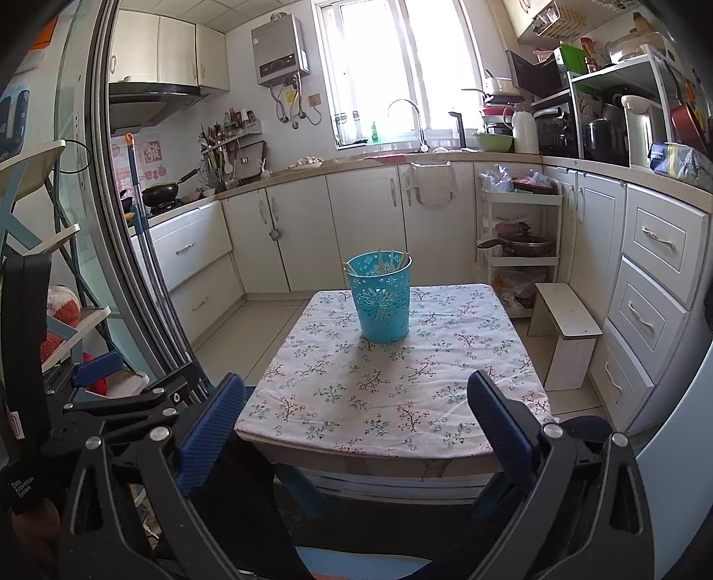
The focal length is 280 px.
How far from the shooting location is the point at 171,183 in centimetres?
131.2

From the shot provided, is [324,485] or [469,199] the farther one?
[469,199]

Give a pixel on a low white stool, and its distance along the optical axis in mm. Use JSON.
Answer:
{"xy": [566, 330], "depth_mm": 691}

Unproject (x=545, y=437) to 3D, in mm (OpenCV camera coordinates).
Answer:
(58, 43, 62)

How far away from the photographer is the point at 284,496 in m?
0.635

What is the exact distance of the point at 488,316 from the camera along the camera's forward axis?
0.567m

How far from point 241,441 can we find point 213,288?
4.297ft

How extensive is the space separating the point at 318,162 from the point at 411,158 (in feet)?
1.954

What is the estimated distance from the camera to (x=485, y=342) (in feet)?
1.630

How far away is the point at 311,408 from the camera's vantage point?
16.62 inches

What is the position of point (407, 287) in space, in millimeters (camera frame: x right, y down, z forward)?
(98, -23, 519)

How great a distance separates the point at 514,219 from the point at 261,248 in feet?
4.646

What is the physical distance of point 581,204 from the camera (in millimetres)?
721

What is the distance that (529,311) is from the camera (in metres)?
1.113

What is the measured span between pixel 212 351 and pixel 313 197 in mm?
1007

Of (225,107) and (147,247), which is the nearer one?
(147,247)

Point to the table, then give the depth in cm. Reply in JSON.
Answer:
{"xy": [401, 402], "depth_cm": 41.0}

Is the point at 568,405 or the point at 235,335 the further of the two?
the point at 235,335

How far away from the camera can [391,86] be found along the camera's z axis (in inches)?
57.33
